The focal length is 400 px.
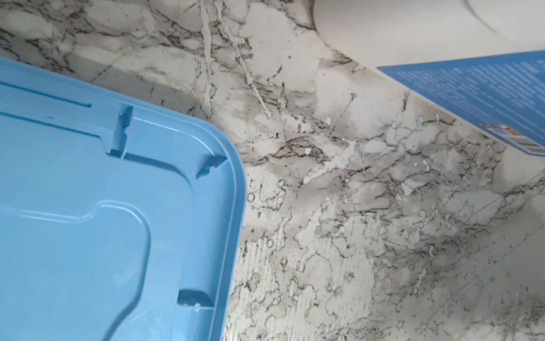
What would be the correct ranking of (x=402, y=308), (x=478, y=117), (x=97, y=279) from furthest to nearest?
1. (x=402, y=308)
2. (x=478, y=117)
3. (x=97, y=279)

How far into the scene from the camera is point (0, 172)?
6.30 inches

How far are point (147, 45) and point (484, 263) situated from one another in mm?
323

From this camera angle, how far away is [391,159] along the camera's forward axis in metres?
0.299

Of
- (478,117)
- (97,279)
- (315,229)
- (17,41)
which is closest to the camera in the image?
(17,41)

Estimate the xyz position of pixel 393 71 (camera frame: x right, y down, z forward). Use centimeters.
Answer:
(7.1, -5.6, 25.5)

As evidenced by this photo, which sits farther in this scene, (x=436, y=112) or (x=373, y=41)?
(x=436, y=112)

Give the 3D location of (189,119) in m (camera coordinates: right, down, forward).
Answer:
(-0.042, -0.024, 0.195)

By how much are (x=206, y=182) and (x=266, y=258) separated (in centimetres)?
6.3

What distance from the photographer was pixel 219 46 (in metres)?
0.218

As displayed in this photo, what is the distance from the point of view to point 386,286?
308 mm

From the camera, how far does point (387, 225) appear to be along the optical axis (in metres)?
0.303

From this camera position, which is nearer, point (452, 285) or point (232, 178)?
point (232, 178)

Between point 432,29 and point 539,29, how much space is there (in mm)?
39

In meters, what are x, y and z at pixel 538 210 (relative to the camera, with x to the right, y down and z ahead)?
(0.241, 0.033, 0.410)

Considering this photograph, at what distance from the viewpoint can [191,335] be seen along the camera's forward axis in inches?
8.55

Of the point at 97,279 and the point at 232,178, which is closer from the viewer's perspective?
the point at 97,279

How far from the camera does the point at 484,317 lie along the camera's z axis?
37.9cm

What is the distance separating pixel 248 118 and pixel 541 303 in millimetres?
362

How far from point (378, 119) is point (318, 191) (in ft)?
0.219

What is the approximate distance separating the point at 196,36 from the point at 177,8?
0.017m

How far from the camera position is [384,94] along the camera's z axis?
290 mm

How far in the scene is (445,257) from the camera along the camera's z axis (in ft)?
1.122
